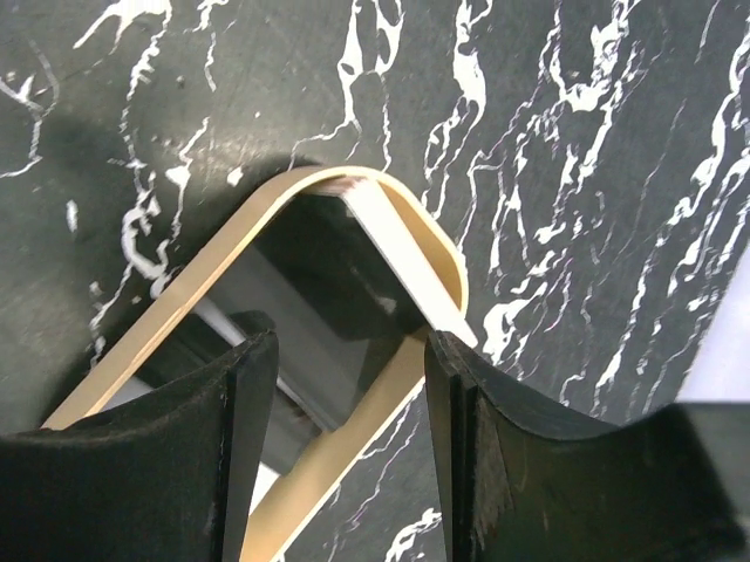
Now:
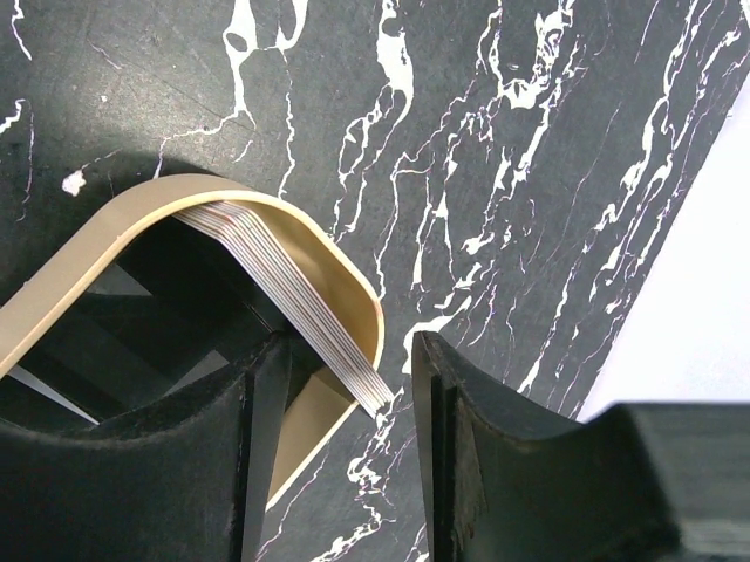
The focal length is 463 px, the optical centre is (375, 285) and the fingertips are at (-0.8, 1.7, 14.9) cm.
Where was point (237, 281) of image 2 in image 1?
[349, 247]
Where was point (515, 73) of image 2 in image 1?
[575, 79]
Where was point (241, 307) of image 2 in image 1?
[351, 272]
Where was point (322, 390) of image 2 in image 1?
[416, 351]
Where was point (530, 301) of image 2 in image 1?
[605, 291]
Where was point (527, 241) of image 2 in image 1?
[598, 233]
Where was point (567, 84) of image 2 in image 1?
[627, 87]
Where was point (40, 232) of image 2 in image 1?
[211, 213]
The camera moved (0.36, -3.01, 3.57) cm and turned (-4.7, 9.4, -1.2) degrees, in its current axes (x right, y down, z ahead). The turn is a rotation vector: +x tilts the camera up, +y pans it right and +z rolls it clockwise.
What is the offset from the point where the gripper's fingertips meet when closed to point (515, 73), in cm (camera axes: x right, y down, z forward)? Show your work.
Same point in image 1: (575, 79)
Lens distortion: small
With the camera's turn undone = (575, 79) rotated by (4.7, -9.4, 1.2) degrees = (500, 48)
Disparity in y = 48 − 73 = -25 px
Pixels from centre = 48 − 285 = -237 px
Depth = (focal length × move down − pixels from centre × move ahead) ÷ disparity = (463 × (-3.01) − (-237) × 3.57) ÷ (-25) = (-1393.63 − (-846.09)) ÷ (-25) = -547.54 ÷ (-25) = 21.9 cm
Right of the camera = (x − centre x) × depth ÷ focal length = (515 − 375) × 21.9 ÷ 463 = 6.6 cm
Down from the camera = (y − centre y) × depth ÷ focal length = (73 − 285) × 21.9 ÷ 463 = -10.0 cm
From the fingertips = (right, down, depth) − fingertips = (6.6, -10.0, 21.9) − (-0.8, 1.7, 14.9) = (7.4, -11.7, 7.0) cm
Between the fingers? no
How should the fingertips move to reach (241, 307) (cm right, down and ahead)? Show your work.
Same point in image 1: (351, 272)
Lens distortion: small
With the camera's turn undone = (351, 272) rotated by (4.7, -9.4, 1.2) degrees = (274, 232)
Disparity in y = 232 − 307 = -75 px
Pixels from centre = 232 − 285 = -53 px
Depth = (focal length × move down − pixels from centre × move ahead) ÷ disparity = (463 × (-3.01) − (-53) × 3.57) ÷ (-75) = (-1393.63 − (-189.21)) ÷ (-75) = -1204.42 ÷ (-75) = 16.1 cm
Right of the camera = (x − centre x) × depth ÷ focal length = (241 − 375) × 16.1 ÷ 463 = -4.7 cm
Down from the camera = (y − centre y) × depth ÷ focal length = (307 − 285) × 16.1 ÷ 463 = 0.8 cm
From the fingertips = (right, down, depth) − fingertips = (-4.7, 0.8, 16.1) − (-0.8, 1.7, 14.9) = (-3.9, -0.9, 1.2) cm
Between the fingers? maybe
